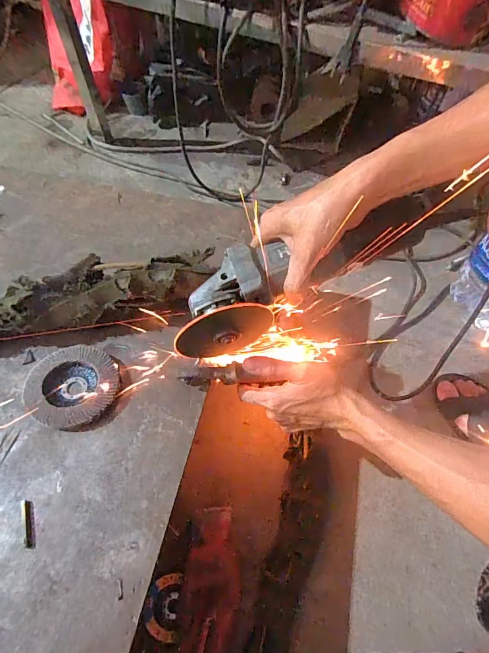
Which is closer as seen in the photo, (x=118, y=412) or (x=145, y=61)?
(x=118, y=412)

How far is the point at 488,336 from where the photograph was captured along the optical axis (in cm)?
68.0

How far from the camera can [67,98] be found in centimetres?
104.0

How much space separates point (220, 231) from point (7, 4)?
1244 millimetres

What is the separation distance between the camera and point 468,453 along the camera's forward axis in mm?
320

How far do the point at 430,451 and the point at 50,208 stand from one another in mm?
599

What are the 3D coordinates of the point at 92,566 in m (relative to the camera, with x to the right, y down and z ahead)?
(-0.135, 0.215, 0.316)

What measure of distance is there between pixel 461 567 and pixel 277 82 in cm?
107.4

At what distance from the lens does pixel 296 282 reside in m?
0.373

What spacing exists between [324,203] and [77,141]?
877mm

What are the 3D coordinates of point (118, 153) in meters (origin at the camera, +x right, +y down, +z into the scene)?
(-0.302, -0.409, 0.970)

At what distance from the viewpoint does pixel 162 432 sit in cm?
39.0

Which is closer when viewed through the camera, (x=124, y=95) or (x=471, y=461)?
(x=471, y=461)

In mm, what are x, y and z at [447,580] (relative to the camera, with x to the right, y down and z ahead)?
(273, 343, 455)

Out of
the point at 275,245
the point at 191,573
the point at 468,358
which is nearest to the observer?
the point at 275,245

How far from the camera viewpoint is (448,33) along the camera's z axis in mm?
580

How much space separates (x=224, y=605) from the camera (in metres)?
0.435

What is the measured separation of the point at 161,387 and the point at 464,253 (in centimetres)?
70.1

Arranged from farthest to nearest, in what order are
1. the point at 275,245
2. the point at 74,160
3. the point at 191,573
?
the point at 74,160 → the point at 191,573 → the point at 275,245

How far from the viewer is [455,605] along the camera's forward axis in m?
0.438

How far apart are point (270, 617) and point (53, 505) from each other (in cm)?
29.7

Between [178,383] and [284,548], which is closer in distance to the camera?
[178,383]

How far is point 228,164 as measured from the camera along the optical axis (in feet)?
3.152
